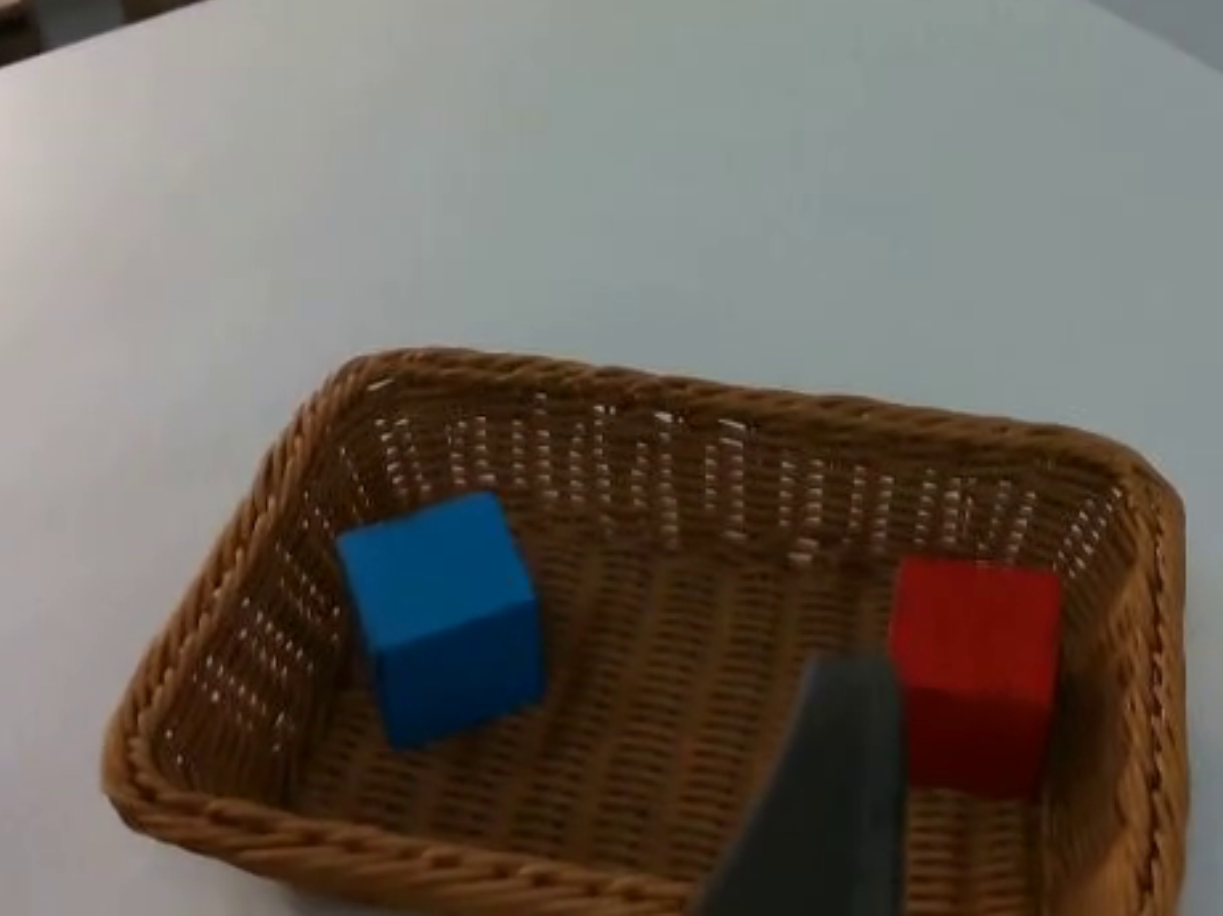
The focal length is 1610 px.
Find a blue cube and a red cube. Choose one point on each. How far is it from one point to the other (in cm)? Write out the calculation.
Blue cube: pixel (441, 585), depth ~ 49.1 cm
Red cube: pixel (972, 638), depth ~ 47.9 cm
Gap in the image plane ~ 16.0 cm
Depth gap = 49.1 - 47.9 = 1.2 cm
Distance = sqrt(gap in the image plane**2 + depth gap**2) = sqrt(16.0**2 + 1.2**2) = 16.0 cm
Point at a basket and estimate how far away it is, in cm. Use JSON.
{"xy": [712, 532], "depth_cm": 57.0}
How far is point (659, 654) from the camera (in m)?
0.540
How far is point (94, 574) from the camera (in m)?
0.567
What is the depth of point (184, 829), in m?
0.426
